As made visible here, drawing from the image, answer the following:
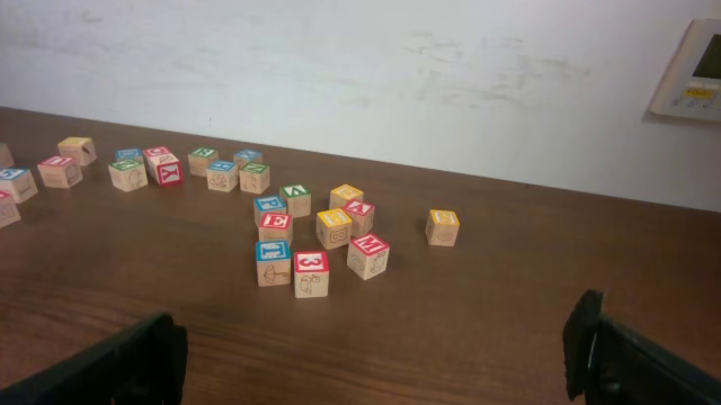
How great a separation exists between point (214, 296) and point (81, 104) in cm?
56.2

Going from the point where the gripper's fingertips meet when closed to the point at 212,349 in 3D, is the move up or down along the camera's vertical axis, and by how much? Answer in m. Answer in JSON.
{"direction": "down", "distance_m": 0.080}

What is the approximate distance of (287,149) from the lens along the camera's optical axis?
0.635m

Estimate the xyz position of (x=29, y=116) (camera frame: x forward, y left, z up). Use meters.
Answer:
(0.656, 0.593, 0.154)

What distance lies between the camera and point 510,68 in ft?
1.719

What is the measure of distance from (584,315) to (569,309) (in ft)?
1.058

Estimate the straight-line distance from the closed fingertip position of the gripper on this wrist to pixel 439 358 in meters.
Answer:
0.230

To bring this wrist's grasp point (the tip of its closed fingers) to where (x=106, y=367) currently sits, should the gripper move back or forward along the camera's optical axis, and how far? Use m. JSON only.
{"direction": "back", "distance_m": 0.030}

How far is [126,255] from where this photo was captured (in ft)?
1.187

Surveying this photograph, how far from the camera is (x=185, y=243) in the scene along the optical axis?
0.388 metres

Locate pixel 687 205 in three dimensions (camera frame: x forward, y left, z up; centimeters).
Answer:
(58.8, -53.7, -0.7)

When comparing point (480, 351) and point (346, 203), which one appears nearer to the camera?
point (480, 351)

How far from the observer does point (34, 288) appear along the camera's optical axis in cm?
31.5

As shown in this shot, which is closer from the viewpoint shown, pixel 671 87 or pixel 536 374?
pixel 536 374

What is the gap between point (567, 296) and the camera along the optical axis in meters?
0.375

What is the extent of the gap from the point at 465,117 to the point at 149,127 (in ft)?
1.821

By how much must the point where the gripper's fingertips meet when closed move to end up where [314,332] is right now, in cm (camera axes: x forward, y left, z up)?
(21.0, 3.5, -7.5)

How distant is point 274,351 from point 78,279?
200 mm

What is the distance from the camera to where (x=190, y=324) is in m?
0.299

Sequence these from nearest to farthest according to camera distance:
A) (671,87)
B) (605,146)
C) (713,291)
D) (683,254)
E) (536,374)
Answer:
(536,374) → (713,291) → (683,254) → (671,87) → (605,146)

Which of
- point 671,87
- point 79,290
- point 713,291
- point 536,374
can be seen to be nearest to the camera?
point 536,374

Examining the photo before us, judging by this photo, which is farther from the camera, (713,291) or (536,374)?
(713,291)

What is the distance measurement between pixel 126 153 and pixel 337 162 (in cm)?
30.2

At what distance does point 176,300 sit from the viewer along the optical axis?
31.9 cm

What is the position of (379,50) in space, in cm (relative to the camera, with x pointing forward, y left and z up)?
(53.9, -3.2, 22.4)

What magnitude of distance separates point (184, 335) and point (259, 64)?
0.554 m

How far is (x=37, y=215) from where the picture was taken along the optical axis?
1.325 feet
